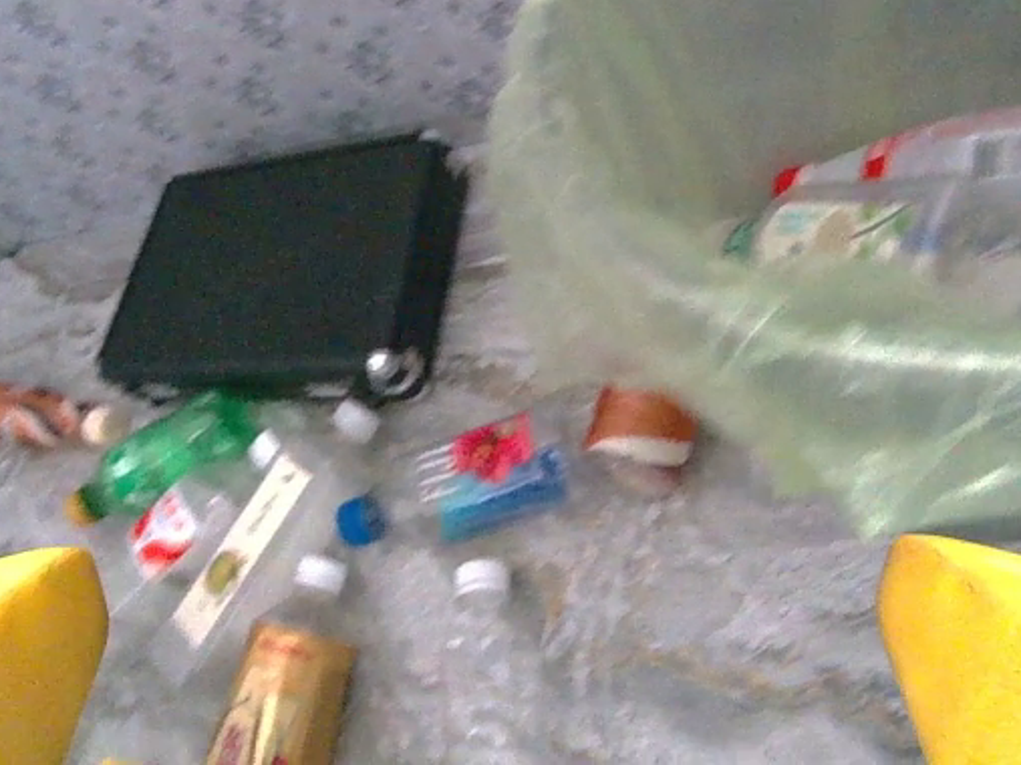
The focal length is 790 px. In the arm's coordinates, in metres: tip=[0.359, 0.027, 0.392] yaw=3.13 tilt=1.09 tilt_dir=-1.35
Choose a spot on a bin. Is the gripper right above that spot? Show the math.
Bin: pixel (643, 282)
Where the gripper would land: (814, 746)
Offset right in the image ≈ 0.007 m (measured in the arm's xy plane; from this camera angle, the point appears left of the landing spot)
Offset up in the image ≈ 0.092 m
Image right, in the arm's axes = (cos(yaw), sin(yaw)) = (cos(3.13), sin(3.13)) = (-1.000, 0.012)
Image up, in the arm's axes = (-sin(yaw), cos(yaw)) = (-0.012, -1.000)
Move = offset right × image right + offset up × image up = 0.007 × (-1.000, 0.012) + 0.092 × (-0.012, -1.000) = (-0.008, -0.092) m
New position = tip + move = (0.359, 0.027) + (-0.008, -0.092) = (0.351, -0.065) m
Length of the move = √((-0.008)² + (-0.092)²) = 0.092 m
Lined up (within 0.02 m)? 0.092 ≥ 0.02, so no
